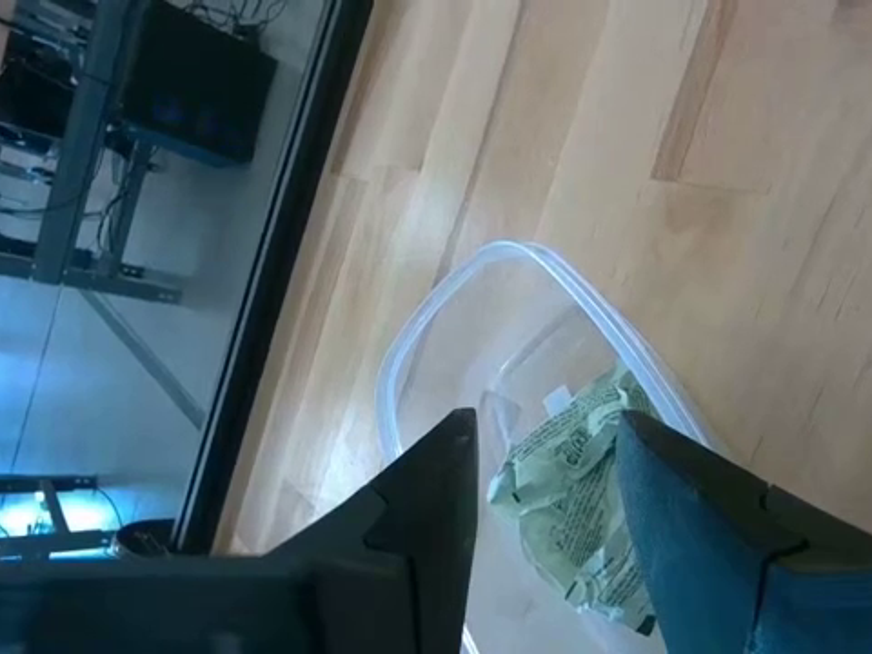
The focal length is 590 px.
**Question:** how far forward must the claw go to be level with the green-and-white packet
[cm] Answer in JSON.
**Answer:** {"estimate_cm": 4.5}

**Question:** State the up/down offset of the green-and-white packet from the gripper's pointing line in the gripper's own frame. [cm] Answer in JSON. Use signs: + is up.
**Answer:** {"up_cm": -4.4}

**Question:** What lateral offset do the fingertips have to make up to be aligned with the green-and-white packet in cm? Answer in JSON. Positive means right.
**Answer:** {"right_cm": 0.6}

